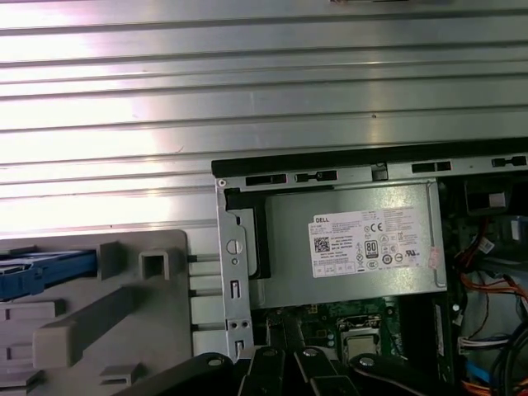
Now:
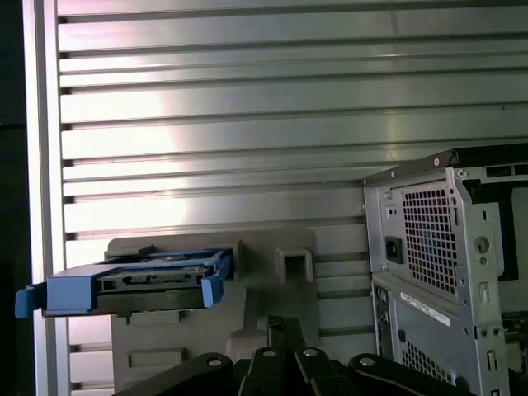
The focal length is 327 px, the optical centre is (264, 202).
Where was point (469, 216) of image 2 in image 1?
[223, 221]
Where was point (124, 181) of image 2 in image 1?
[13, 185]
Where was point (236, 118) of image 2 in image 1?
[117, 127]
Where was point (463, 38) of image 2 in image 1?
[333, 51]
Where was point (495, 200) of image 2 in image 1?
[249, 207]
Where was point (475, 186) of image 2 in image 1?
[233, 194]
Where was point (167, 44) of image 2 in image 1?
[54, 59]
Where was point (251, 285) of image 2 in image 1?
[125, 282]
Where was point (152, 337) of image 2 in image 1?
[32, 331]
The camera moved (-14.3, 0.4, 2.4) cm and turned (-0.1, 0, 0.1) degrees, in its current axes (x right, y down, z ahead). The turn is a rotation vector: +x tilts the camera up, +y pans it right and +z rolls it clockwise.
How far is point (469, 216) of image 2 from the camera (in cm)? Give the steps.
In image 1: (223, 221)
Lens distortion: small
Without the rotation = (223, 221) rotated by (0.1, 0, -0.1) degrees = (223, 220)
Shift in x = 223 - 469 = -246 px
Pixels from centre = 223 - 264 = -41 px
Depth = (focal length * move right - pixels from centre * move ahead) / shift = (327 * (-14.3) - (-41) * 2.4) / (-246) = (-4676.1 - (-98.4)) / (-246) = -4577.7 / (-246) = 18.6 cm
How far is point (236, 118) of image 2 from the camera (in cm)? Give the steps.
In image 1: (117, 127)
Lens distortion: small
Without the rotation = (117, 127) rotated by (0.1, 0, -0.1) degrees = (117, 127)
Shift in x = 117 - 236 = -119 px
Pixels from centre = 117 - 264 = -147 px
Depth = (focal length * move right - pixels from centre * move ahead) / shift = (327 * (-14.3) - (-147) * 2.4) / (-119) = (-4676.1 - (-352.8)) / (-119) = -4323.3 / (-119) = 36.3 cm
